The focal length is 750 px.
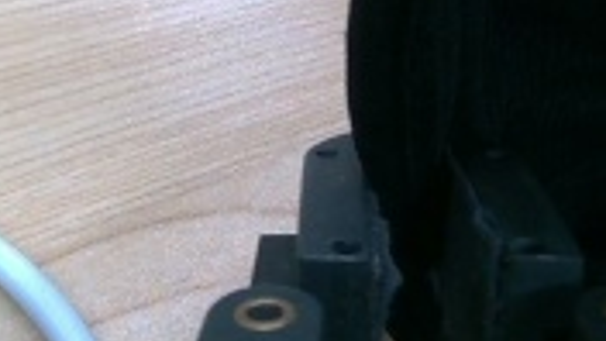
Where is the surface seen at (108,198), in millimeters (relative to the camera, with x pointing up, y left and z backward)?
(-5, 34, -132)

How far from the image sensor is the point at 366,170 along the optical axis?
0.307 feet

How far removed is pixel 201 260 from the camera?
0.128 metres

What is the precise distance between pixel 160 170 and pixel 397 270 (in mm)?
56

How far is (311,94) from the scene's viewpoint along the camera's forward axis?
6.05 inches

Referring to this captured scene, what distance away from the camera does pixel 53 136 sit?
137mm

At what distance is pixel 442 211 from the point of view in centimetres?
9.6

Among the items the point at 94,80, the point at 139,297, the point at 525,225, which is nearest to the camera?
the point at 525,225

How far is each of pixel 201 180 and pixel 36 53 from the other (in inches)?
1.70

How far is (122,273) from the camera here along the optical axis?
4.90 inches

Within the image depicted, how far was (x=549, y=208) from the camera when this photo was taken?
0.082m

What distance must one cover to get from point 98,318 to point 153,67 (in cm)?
5.4

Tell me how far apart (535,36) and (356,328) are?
7.8 centimetres

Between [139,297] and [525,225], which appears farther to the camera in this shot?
[139,297]

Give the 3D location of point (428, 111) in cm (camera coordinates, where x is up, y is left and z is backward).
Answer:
(0.7, -1.6, -9.2)

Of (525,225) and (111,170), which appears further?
(111,170)

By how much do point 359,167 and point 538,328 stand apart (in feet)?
0.106

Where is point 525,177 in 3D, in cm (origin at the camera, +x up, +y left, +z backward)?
(-0.1, -2.7, -9.0)

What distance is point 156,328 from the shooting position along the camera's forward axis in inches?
4.73

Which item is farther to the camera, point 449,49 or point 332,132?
point 332,132

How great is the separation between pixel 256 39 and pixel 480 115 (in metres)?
0.067

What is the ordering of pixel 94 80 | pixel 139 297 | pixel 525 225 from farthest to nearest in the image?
pixel 94 80, pixel 139 297, pixel 525 225

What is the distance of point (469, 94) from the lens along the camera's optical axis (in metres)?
0.103
